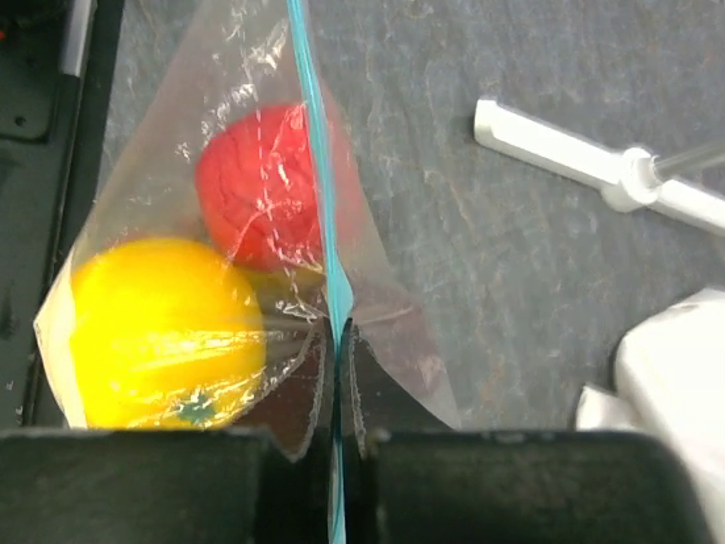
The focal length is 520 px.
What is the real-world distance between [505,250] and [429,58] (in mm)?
179

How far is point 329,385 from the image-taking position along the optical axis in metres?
0.10

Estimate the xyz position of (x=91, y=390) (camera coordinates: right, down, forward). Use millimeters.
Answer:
(-86, 37, 160)

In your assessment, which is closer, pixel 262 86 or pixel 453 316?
pixel 262 86

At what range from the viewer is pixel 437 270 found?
16.26 inches

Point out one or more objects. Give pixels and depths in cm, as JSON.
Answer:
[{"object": "zip-top bag", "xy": [232, 27], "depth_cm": 37.2}]

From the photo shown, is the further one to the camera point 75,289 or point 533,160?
point 533,160

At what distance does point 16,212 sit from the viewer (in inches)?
11.75

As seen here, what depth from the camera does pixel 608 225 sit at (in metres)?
0.50

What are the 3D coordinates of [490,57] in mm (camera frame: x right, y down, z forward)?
(117, -197, 472)

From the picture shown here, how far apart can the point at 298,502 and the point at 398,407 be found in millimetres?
40

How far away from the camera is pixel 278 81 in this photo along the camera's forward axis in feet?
1.23

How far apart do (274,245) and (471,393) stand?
0.26 meters

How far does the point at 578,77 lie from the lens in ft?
1.69

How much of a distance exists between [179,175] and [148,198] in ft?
0.08

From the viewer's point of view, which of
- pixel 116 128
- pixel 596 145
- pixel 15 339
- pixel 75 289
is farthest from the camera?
pixel 596 145

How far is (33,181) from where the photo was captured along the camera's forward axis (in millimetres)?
305

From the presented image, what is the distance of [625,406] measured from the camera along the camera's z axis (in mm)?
432
